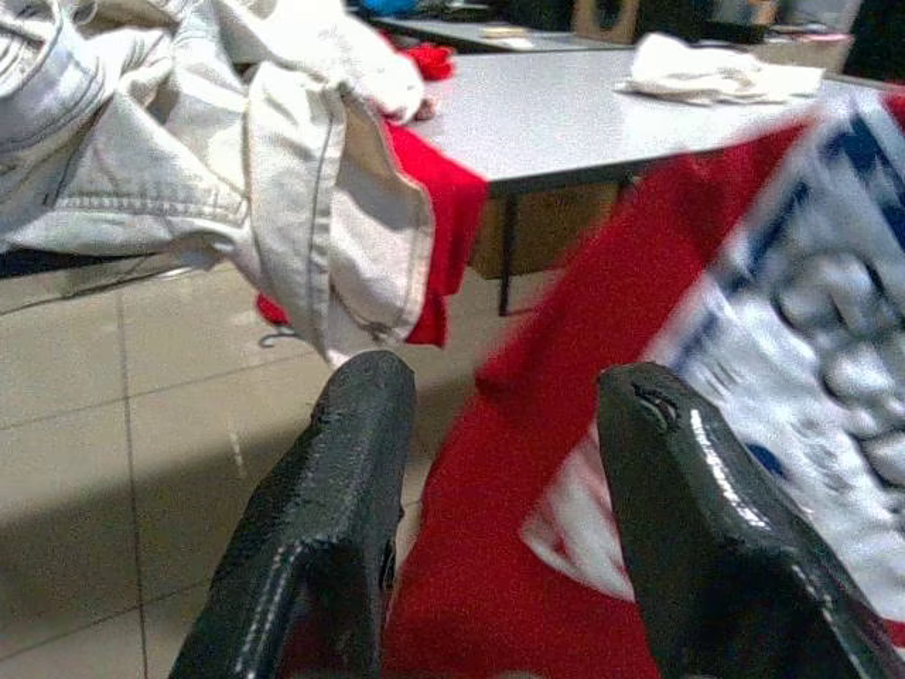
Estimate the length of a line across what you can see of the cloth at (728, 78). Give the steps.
Actual span ≈ 24.2 cm
Edges: (633, 60), (811, 95)
Span in the image = √((811 - 633)² + (95 - 60)²) = 181 px
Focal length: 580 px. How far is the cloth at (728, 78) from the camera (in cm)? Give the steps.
Distance = focal length · actual span / span in the image = 580 · 24.2 / 181 = 77.5 cm
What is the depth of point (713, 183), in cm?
25.7
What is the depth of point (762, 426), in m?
0.239
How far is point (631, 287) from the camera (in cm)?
27.9
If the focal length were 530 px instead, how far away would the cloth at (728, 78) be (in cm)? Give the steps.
Distance = focal length · actual span / span in the image = 530 · 24.2 / 181 = 70.9 cm
